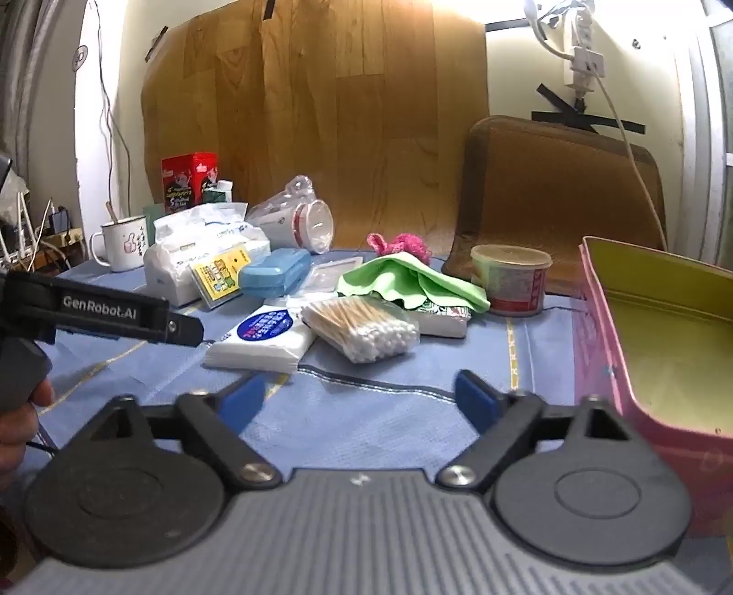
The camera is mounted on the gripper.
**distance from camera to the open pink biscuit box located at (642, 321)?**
0.278 m

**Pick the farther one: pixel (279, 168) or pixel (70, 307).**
Pixel (279, 168)

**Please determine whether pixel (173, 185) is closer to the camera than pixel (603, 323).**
No

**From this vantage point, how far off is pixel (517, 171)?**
0.472 m

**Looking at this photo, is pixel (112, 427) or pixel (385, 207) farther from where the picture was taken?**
Pixel (385, 207)

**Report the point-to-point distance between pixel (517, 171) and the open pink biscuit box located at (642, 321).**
0.302 m

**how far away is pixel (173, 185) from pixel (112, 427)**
0.604 m

